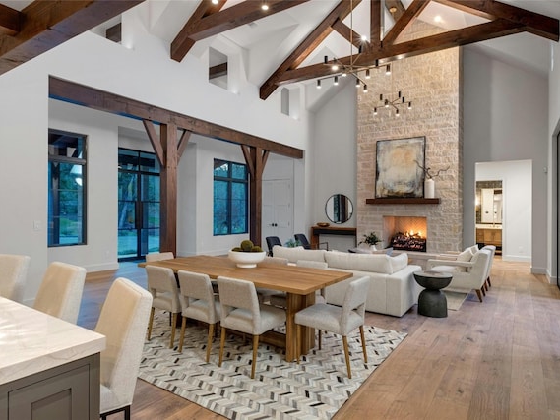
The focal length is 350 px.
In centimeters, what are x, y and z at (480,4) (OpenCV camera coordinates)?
(324, -332, 568)

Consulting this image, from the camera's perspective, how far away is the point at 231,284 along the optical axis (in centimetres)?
276

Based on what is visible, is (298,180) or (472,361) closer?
(472,361)

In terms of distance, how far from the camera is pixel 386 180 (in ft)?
27.8

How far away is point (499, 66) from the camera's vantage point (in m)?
7.61

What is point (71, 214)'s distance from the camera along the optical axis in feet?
22.7

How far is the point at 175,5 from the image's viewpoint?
18.0ft

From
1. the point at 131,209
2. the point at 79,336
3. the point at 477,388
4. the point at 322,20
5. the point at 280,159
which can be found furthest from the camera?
the point at 280,159

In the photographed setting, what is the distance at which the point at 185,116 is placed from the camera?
6.33m

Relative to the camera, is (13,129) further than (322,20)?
No

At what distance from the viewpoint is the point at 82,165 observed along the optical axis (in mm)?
6922

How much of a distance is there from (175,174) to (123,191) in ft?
10.8

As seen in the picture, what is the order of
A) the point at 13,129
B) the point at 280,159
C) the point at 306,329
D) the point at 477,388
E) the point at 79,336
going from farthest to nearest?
1. the point at 280,159
2. the point at 13,129
3. the point at 306,329
4. the point at 477,388
5. the point at 79,336

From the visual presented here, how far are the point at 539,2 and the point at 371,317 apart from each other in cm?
490

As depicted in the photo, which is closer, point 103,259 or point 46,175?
point 46,175

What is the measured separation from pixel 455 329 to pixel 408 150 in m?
5.23

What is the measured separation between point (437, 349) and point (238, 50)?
22.0 ft

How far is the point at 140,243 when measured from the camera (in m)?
9.14

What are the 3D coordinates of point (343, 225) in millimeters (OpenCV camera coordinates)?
(1738, 428, 9582)

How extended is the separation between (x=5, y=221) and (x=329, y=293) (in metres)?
4.02

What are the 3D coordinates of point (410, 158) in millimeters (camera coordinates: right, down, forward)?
(3046, -1190, 8197)

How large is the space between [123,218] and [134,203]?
47 centimetres

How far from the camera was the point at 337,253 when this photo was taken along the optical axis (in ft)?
15.2
